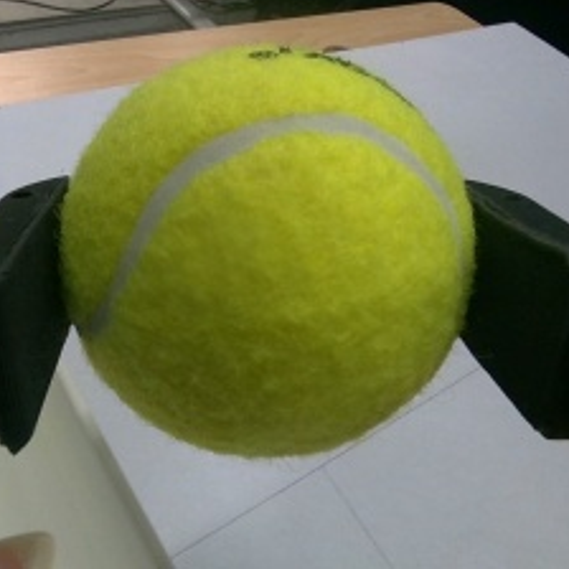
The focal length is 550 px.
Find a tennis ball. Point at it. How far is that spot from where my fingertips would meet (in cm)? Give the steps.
Where the fingertips would meet: pixel (247, 240), depth: about 10.8 cm
Tennis ball: pixel (270, 224), depth: about 5.9 cm
Forward = object depth - fingertip depth = 5.9 - 10.8 = -4.9 cm
Right of the fingertips: about 0.0 cm
Down from the fingertips: about 0.0 cm
Distance = sqrt(forward^2 + right^2 + down^2) = sqrt((-4.9)^2 + 0.0^2 + 0.0^2) = 4.9 cm
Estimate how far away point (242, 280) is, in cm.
6.0
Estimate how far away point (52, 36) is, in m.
1.807
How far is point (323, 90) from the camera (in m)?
0.065
